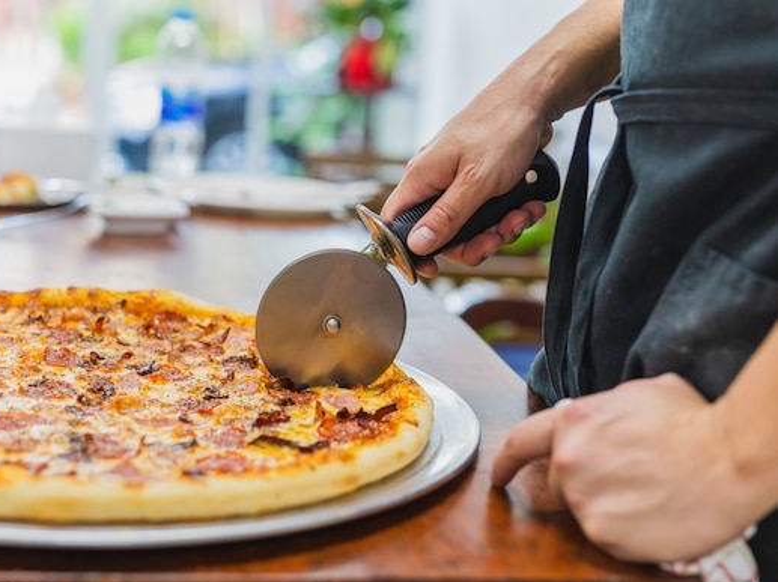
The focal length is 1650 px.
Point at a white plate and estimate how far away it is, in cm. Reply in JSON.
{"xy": [268, 194], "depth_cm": 185.1}
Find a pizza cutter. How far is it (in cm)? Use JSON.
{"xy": [363, 292], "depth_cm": 101.6}
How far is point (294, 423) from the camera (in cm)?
96.9
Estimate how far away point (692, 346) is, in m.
0.887
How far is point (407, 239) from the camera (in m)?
1.045
